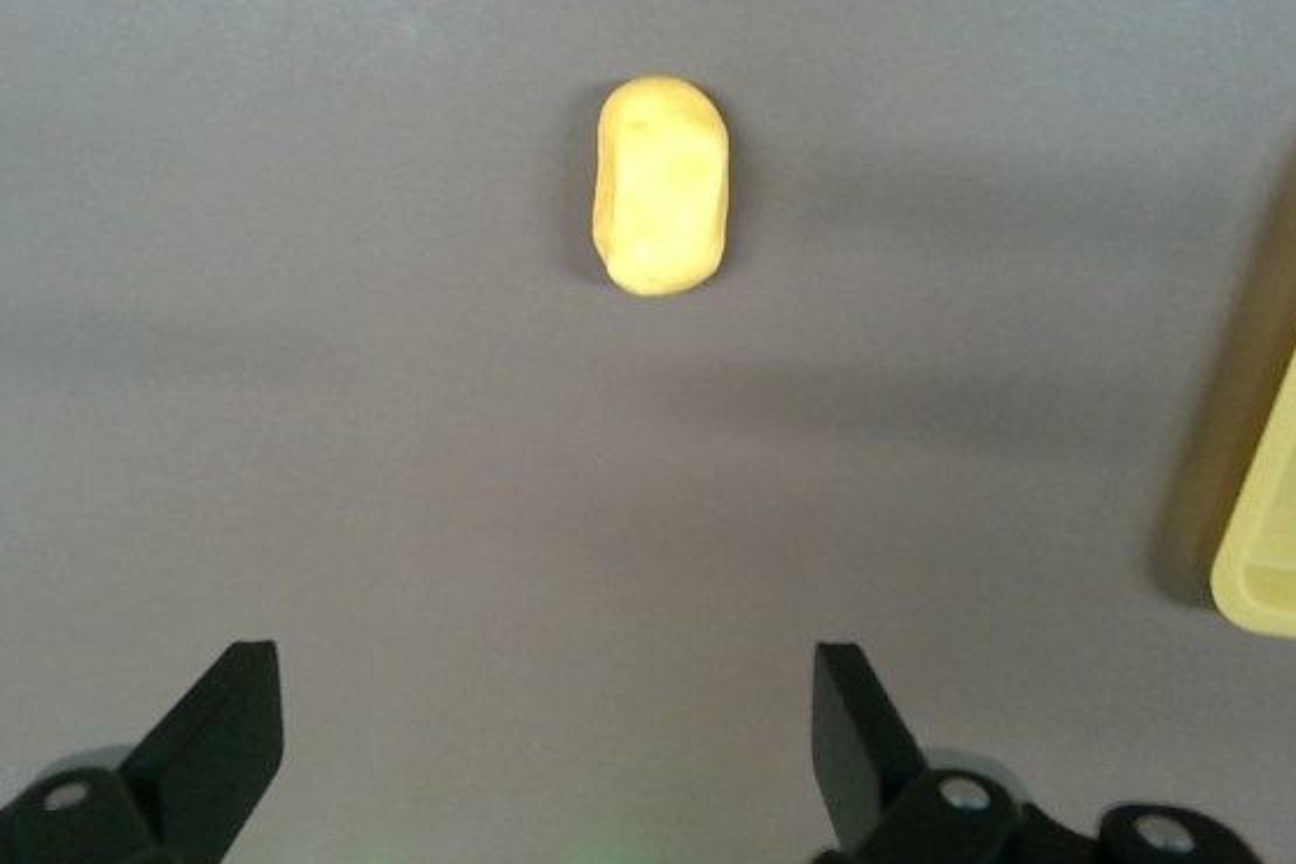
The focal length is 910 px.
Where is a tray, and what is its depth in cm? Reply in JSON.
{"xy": [1280, 489], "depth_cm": 43.5}
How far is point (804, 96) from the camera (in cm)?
39.5
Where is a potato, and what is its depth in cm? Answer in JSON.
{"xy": [662, 185], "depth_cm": 36.2}
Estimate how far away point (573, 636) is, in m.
0.486
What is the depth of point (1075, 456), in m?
0.437
